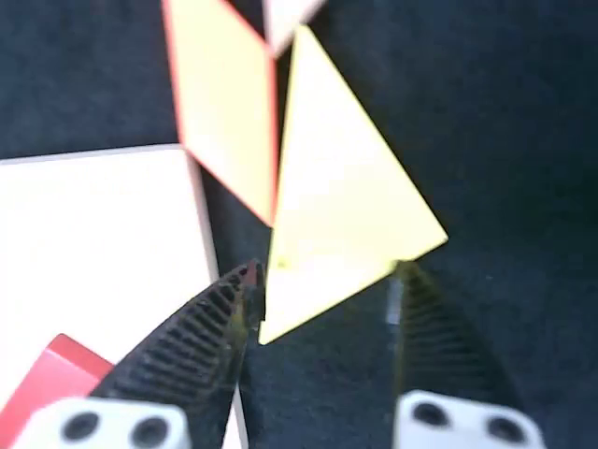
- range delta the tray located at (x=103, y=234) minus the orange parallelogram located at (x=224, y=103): 0.02 meters
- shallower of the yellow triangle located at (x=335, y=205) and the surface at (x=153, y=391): the surface at (x=153, y=391)
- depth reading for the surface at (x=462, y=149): 0.12 meters
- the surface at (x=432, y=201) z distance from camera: 0.12 meters
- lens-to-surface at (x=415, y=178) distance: 0.12 meters
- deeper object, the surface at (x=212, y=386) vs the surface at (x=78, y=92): the surface at (x=78, y=92)
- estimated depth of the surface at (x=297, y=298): 0.13 meters
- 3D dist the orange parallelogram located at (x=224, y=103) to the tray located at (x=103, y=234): 0.06 meters
